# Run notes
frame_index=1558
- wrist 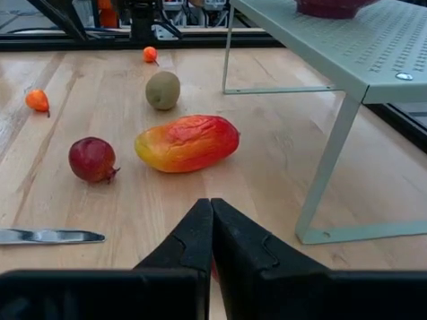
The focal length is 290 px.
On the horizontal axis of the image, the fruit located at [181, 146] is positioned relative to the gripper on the left.
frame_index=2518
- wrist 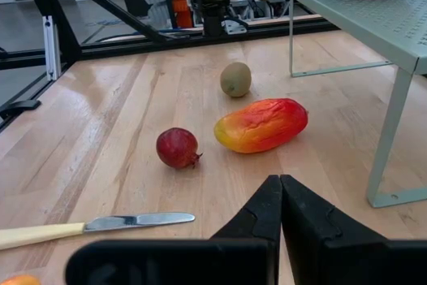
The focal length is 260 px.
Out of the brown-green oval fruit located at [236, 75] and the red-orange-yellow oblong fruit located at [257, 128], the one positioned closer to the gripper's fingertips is the red-orange-yellow oblong fruit.
